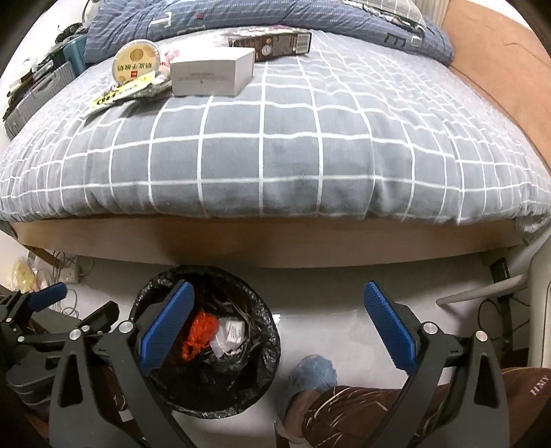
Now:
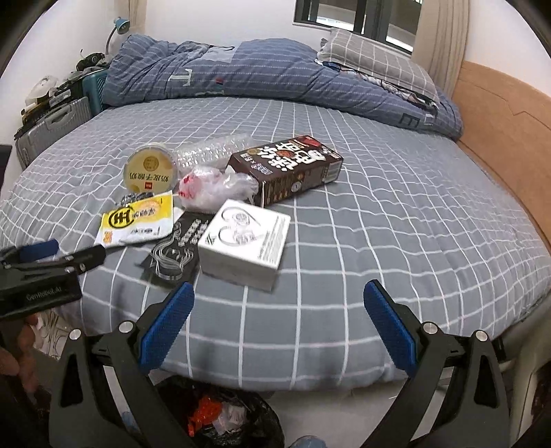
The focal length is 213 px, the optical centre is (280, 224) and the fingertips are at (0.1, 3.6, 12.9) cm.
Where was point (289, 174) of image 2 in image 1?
[258, 38]
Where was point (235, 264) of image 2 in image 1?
[202, 70]
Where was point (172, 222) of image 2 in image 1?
[152, 82]
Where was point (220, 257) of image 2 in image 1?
[188, 66]
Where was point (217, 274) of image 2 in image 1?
[187, 92]
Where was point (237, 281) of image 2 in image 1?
[204, 93]
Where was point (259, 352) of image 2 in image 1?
[220, 142]
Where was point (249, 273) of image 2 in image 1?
[214, 75]
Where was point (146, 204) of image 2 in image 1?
[131, 83]
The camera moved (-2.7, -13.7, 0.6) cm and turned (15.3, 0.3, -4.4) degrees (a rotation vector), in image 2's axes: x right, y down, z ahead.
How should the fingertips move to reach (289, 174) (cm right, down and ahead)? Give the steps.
Match in image 1: (258, 38)
Lens distortion: too large to triangulate
Depth ≈ 26.6 cm
Right of the camera = (x − centre x) × depth / focal length = (289 − 280) × 26.6 / 213 = 1.1 cm
Down from the camera = (y − centre y) × depth / focal length = (174 − 224) × 26.6 / 213 = -6.2 cm
From the fingertips = (right, down, depth) − fingertips = (1.1, -6.2, 26.6) − (0.1, 3.6, 12.9) = (1.0, -9.8, 13.7) cm
Would closing now pinch that exact spot? no
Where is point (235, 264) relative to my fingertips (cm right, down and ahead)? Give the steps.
Match in image 1: (202, 70)
Lens distortion: too large to triangulate
Depth ≈ 17.2 cm
Right of the camera ≈ -3.8 cm
Down from the camera ≈ 3.3 cm
From the fingertips = (right, down, depth) − fingertips = (-3.8, 3.3, 17.2) − (0.1, 3.6, 12.9) = (-3.9, -0.3, 4.3) cm
Would closing now pinch that exact spot? no
